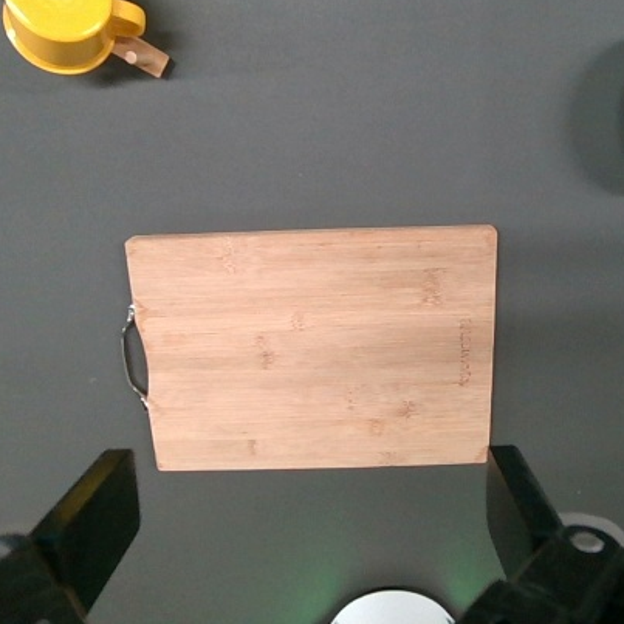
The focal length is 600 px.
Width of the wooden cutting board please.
Approx. 12.7 inches
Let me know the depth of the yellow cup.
Approx. 15.5 inches
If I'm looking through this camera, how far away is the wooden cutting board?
Approx. 22.1 inches
